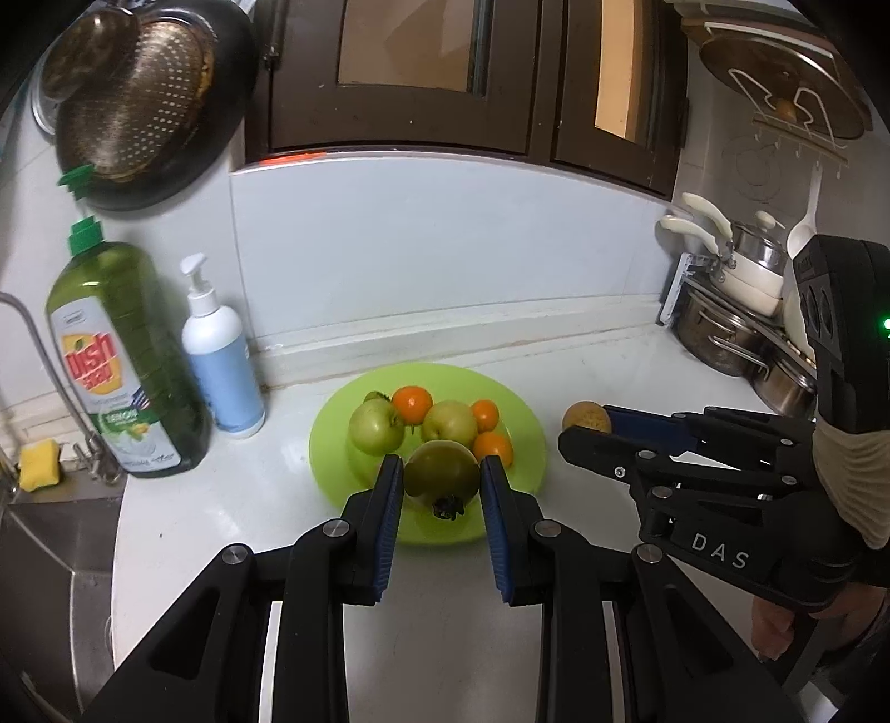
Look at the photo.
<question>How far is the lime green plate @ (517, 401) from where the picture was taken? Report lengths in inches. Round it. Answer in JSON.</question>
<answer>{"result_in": 14}</answer>
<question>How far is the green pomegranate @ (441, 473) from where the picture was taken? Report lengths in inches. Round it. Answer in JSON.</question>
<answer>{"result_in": 4}</answer>
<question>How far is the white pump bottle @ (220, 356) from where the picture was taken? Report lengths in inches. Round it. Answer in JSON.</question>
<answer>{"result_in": 10}</answer>
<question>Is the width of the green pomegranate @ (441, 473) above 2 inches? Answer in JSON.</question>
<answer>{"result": false}</answer>
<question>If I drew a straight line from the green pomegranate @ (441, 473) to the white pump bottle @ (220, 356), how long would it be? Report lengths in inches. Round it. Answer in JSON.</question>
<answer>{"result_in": 9}</answer>
